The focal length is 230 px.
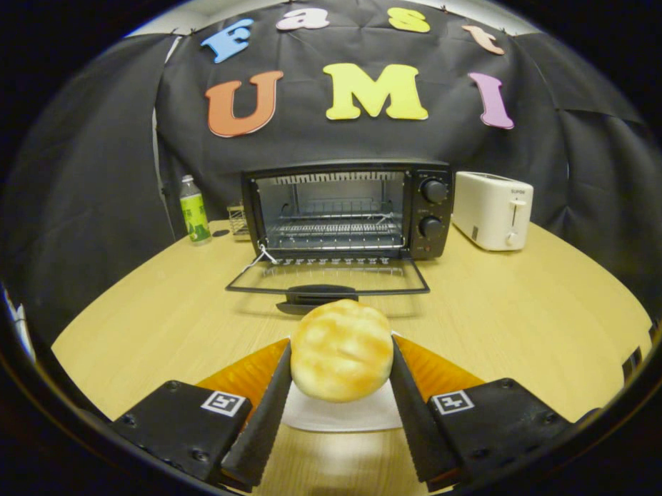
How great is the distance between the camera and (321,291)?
0.856 feet

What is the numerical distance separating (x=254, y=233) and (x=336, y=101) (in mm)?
612

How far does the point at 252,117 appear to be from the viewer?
0.663 meters

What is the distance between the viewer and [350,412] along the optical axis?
0.141m

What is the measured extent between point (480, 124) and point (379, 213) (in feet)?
1.946

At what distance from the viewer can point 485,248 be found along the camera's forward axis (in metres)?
0.411

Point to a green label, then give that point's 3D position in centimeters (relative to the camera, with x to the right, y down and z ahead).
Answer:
(193, 210), at (-34.6, -11.2, 51.1)

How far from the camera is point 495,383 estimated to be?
5.9 cm

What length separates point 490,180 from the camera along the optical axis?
35.0 centimetres

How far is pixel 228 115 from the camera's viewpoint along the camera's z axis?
25.96 inches

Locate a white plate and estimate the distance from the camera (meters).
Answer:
(343,414), 0.140 meters

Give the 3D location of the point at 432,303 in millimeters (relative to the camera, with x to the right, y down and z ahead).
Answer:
(135, 85, 283)

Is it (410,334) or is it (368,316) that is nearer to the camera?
(368,316)

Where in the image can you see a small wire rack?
(238, 220)

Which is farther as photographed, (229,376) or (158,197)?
(158,197)

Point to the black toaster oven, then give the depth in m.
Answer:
(346,210), 0.572 m

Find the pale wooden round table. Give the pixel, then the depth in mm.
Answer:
(521, 324), 208 mm

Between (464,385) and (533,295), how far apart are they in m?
0.316

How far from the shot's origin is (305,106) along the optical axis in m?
0.649

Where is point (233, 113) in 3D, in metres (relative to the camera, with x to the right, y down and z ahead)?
(-0.360, -0.560, 0.658)

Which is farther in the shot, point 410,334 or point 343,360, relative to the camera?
point 410,334

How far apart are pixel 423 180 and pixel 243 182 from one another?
0.915 ft
